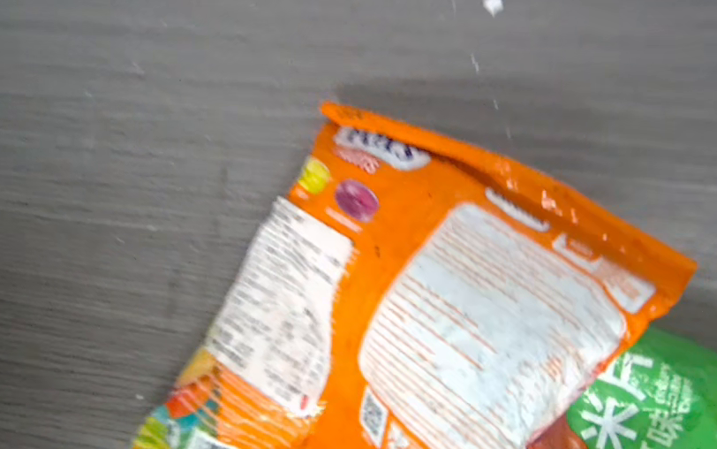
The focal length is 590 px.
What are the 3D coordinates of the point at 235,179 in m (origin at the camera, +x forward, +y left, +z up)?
(0.244, 0.051, 0.018)

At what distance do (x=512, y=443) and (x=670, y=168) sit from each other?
126 millimetres

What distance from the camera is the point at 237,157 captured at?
24.4 cm

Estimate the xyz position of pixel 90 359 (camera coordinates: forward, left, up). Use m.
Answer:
(0.244, 0.108, -0.050)

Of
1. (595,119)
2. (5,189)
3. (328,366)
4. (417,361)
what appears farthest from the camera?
(5,189)

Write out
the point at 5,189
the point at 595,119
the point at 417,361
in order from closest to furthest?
1. the point at 417,361
2. the point at 595,119
3. the point at 5,189

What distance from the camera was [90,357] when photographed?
244 mm

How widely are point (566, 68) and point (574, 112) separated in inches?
0.68

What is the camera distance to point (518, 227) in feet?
0.592

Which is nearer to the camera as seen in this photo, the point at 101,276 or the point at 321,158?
the point at 321,158

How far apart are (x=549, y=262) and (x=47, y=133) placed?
213 mm

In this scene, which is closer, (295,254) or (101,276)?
(295,254)

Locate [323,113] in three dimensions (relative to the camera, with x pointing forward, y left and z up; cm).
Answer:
(24.1, 1.5, 4.3)

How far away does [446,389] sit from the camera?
0.163 metres

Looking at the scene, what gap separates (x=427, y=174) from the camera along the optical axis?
198 mm

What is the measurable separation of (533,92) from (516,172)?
0.057 metres

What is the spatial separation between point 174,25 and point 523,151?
15.6 cm

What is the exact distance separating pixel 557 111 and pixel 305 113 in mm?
101

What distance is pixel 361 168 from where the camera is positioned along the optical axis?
0.207 m

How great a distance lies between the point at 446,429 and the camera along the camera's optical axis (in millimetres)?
160

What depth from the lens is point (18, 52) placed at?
0.858 ft

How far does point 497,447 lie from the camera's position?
156mm

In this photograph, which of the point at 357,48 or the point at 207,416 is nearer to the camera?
the point at 207,416
